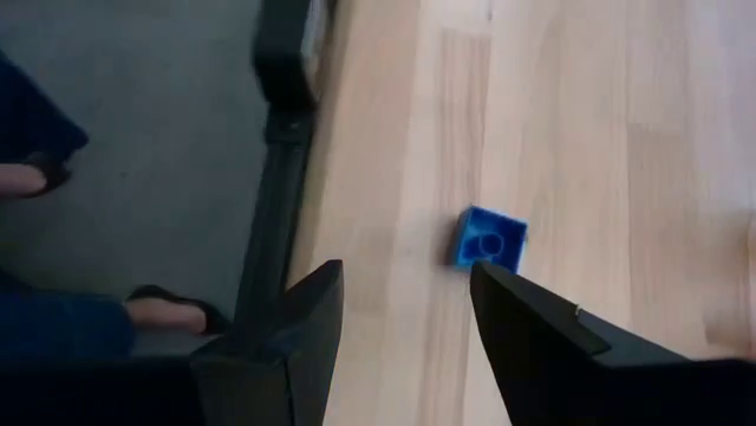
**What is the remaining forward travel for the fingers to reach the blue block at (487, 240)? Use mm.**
Looks like 84 millimetres.

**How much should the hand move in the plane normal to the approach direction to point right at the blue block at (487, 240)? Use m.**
Shift 0.046 metres right and 0.026 metres down.

